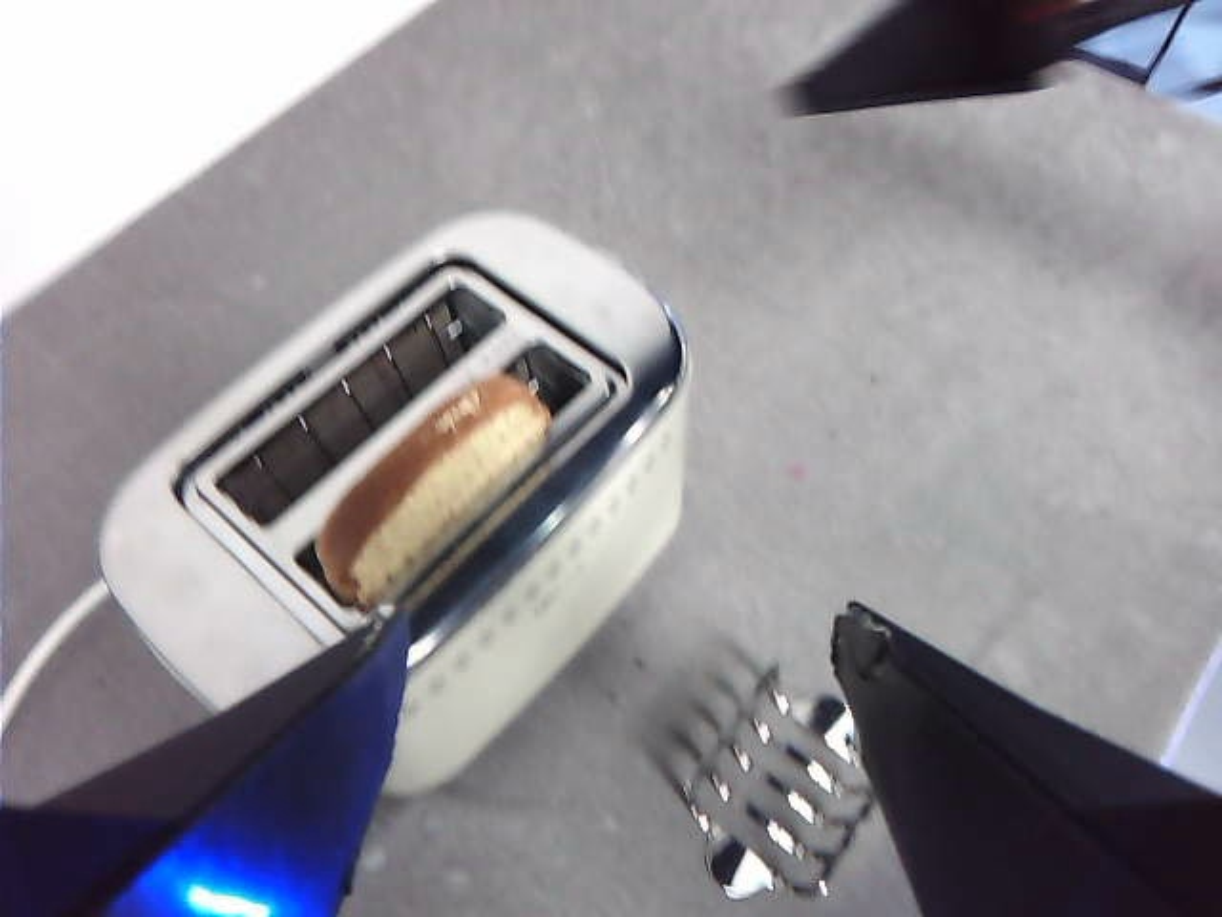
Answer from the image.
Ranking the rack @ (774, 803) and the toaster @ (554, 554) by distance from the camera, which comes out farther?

Looks like the rack.

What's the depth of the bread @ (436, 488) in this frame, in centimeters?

The camera is 32.9 centimeters from the bread @ (436, 488).

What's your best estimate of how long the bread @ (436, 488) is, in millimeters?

Maybe 109 millimeters.

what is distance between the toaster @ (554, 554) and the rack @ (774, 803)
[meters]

I get 0.204 meters.

